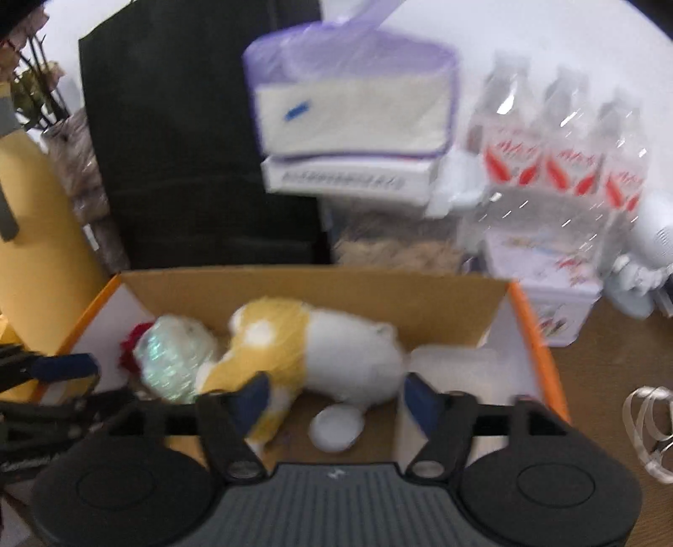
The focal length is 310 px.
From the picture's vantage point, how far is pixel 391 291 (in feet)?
0.63

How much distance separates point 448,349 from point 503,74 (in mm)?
236

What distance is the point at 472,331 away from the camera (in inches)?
7.74

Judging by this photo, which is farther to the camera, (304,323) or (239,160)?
(239,160)

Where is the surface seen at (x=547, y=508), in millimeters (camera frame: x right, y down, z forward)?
(38, 37, 38)

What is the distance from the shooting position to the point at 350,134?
138mm

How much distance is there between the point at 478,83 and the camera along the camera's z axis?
0.21 m

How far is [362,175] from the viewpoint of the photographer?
5.93 inches

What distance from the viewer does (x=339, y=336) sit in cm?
19.1

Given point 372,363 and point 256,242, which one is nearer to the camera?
point 372,363

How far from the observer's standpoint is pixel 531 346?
153 millimetres

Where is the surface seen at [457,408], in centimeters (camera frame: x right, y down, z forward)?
(3.5, 3.1, 8.3)

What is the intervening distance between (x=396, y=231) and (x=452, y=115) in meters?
0.10

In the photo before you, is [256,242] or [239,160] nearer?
[239,160]

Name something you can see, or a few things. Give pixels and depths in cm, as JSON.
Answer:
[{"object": "wad", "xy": [173, 358], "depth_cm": 18.3}, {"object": "plush", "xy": [320, 349], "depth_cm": 18.6}, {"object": "cap", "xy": [335, 425], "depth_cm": 18.6}]

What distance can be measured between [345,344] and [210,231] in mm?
175

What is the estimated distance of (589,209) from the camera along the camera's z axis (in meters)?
0.21

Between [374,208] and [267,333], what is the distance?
0.353ft
